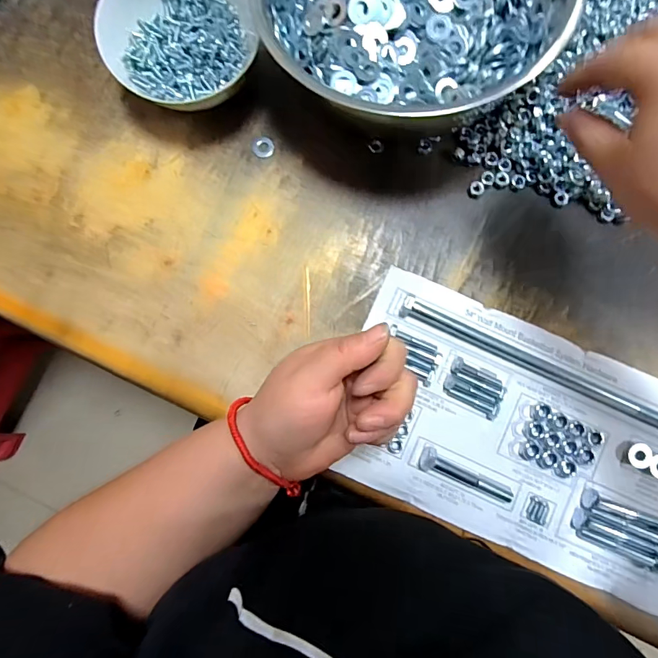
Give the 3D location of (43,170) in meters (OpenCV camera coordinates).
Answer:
(-0.263, -0.147, 0.396)

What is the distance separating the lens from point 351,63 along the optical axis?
31.4 cm

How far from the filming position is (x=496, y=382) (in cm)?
36.1

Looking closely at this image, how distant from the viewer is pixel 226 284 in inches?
15.23

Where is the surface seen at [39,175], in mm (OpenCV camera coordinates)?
(-265, -141, 396)

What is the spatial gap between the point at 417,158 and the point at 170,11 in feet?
0.841

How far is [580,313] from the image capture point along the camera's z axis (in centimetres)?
37.8

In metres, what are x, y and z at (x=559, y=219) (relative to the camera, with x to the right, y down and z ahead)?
(0.215, -0.102, 0.381)

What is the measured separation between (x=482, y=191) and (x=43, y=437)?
3.848 feet

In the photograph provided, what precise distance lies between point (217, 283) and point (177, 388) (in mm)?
100

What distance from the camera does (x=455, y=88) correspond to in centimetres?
31.2

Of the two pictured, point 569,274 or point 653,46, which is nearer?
point 653,46

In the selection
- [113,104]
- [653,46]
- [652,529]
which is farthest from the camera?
[113,104]

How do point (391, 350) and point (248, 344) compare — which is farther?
point (248, 344)

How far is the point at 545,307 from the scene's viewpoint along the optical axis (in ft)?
1.245

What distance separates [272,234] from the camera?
1.281 ft

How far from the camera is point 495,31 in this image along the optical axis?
0.327 meters

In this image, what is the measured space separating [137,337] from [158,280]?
0.181 ft

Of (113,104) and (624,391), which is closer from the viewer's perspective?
(624,391)

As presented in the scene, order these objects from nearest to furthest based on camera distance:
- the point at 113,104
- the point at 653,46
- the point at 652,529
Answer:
the point at 653,46 → the point at 652,529 → the point at 113,104

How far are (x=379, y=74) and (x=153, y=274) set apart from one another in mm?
254

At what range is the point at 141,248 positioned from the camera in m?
0.390

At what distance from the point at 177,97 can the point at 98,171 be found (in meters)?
0.102
